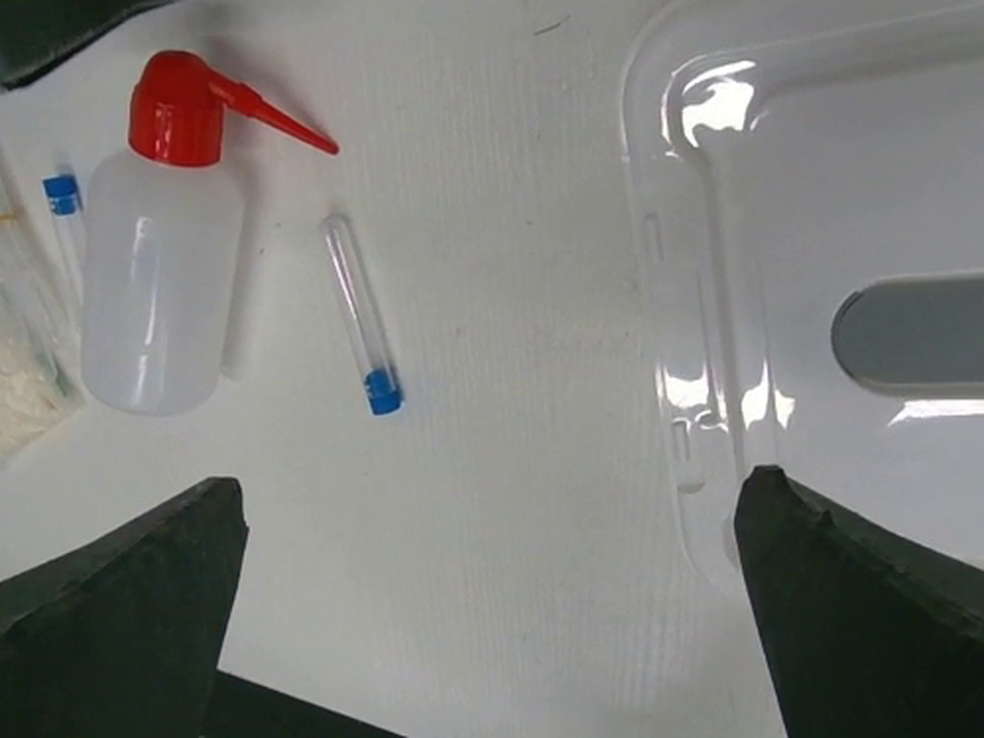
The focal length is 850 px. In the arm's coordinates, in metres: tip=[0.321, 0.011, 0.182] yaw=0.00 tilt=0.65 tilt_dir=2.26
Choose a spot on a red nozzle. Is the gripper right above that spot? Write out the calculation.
Red nozzle: pixel (180, 99)
Where the gripper would land: (702, 275)
Gap right in the picture ≈ -0.190 m
Gap up in the picture ≈ 0.051 m
Picture right, in the arm's axes = (cos(yaw), sin(yaw)) = (cos(0.00), sin(0.00)) = (1.000, 0.000)
Picture up, in the arm's axes = (-sin(yaw), cos(yaw)) = (0.000, 1.000)
Move = gap right * picture right + gap up * picture up = -0.190 * (1.000, 0.000) + 0.051 * (0.000, 1.000) = (-0.190, 0.051) m
New position = tip + move = (0.321, 0.011) + (-0.190, 0.051) = (0.131, 0.062) m
Distance to move = sqrt((-0.190)^2 + 0.051^2) = 0.197 m
Lined up (within 0.02 m)? 0.197 >= 0.02, so no
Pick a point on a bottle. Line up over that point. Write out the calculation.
Bottle: pixel (162, 207)
Where the gripper would land: (702, 275)
Gap right in the picture ≈ -0.199 m
Gap up in the picture ≈ 0.012 m
Picture right, in the arm's axes = (cos(yaw), sin(yaw)) = (cos(0.00), sin(0.00)) = (1.000, 0.000)
Picture up, in the arm's axes = (-sin(yaw), cos(yaw)) = (0.000, 1.000)
Move = gap right * picture right + gap up * picture up = -0.199 * (1.000, 0.000) + 0.012 * (0.000, 1.000) = (-0.199, 0.012) m
New position = tip + move = (0.321, 0.011) + (-0.199, 0.012) = (0.122, 0.023) m
Distance to move = sqrt((-0.199)^2 + 0.012^2) = 0.199 m
Already lined up (within 0.02 m)? 0.199 >= 0.02, so no
